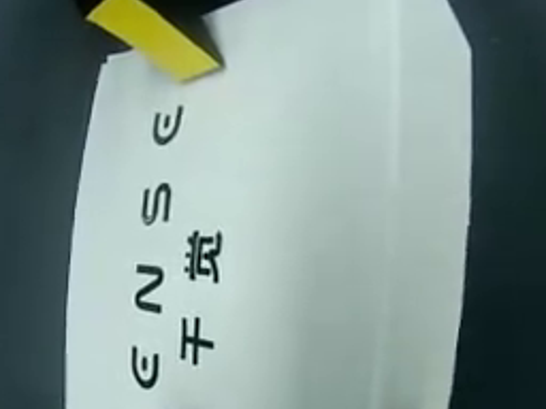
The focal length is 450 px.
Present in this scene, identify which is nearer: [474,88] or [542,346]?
[542,346]

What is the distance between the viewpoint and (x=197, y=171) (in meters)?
0.13

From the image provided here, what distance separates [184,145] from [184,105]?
1.4 centimetres

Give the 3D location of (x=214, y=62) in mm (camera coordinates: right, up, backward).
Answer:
(-18, 43, -129)

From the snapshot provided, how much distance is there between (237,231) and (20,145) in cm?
21.5

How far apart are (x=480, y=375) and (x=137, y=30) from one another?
0.594 ft

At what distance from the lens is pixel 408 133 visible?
0.10 meters

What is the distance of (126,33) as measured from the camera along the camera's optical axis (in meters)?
0.12

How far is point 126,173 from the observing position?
0.15 meters

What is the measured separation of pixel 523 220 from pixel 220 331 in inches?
5.38

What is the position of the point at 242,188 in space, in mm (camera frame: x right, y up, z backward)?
(-8, 4, -118)

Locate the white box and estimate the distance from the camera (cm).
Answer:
[299,231], 10.6 cm

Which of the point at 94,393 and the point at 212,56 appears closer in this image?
the point at 212,56

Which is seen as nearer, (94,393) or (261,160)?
(261,160)

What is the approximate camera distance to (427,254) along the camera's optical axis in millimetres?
106

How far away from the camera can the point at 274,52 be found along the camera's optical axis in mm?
119

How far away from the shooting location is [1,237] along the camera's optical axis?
9.91 inches

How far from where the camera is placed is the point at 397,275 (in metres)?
0.10
